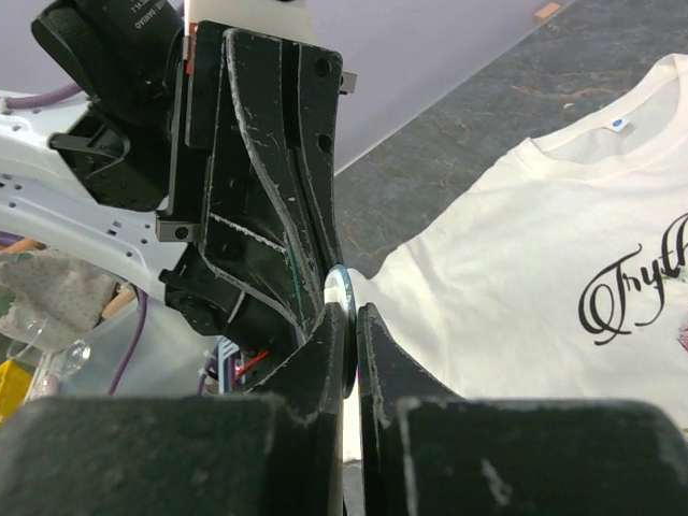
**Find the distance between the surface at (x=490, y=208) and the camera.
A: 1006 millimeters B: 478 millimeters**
B

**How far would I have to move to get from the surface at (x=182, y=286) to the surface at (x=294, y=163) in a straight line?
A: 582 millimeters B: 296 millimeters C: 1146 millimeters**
B

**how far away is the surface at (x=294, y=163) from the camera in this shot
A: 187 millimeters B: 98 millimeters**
A

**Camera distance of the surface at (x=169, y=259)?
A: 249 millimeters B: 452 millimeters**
B

